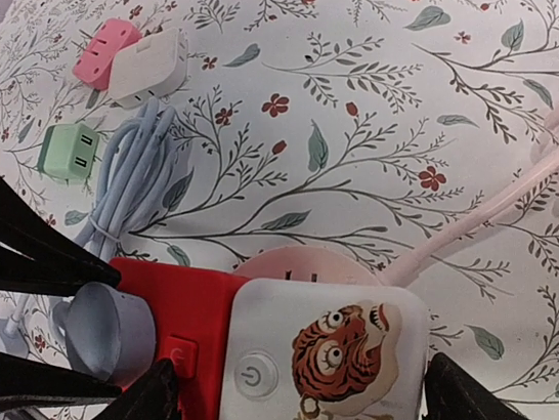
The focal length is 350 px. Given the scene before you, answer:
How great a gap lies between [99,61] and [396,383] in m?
0.307

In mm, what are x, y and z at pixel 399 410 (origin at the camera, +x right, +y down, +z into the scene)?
(30, 51, 75)

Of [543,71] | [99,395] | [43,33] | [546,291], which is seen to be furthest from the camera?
[43,33]

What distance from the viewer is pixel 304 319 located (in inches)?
3.56

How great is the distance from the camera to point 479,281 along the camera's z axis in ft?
0.524

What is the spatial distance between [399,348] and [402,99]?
0.156 metres

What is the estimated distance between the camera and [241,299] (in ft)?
0.328

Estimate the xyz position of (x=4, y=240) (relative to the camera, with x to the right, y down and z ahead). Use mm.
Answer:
(-80, 9, 80)

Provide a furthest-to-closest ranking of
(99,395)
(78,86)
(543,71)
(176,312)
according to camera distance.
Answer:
(78,86) > (543,71) > (176,312) > (99,395)

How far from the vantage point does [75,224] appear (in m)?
0.245

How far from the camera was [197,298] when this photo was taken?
104 mm

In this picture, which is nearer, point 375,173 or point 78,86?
point 375,173

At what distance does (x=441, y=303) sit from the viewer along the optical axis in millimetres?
163

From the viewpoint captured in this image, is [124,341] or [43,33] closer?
[124,341]

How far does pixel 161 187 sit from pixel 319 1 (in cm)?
17.4

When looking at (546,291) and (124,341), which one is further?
(546,291)

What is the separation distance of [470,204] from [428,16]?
0.131m

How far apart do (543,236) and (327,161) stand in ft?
0.432

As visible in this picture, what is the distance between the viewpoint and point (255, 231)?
201 mm

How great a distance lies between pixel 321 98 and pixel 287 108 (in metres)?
0.022

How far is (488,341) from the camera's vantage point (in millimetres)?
151

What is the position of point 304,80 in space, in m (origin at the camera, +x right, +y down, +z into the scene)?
(0.016, -0.082, 0.212)

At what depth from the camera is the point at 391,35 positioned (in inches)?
7.91
